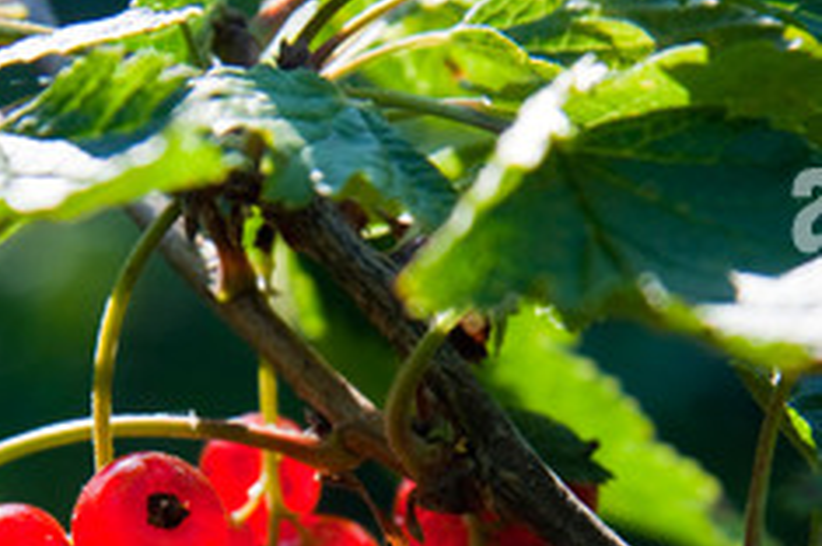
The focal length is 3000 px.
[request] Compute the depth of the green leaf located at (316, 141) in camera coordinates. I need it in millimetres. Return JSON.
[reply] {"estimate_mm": 190}
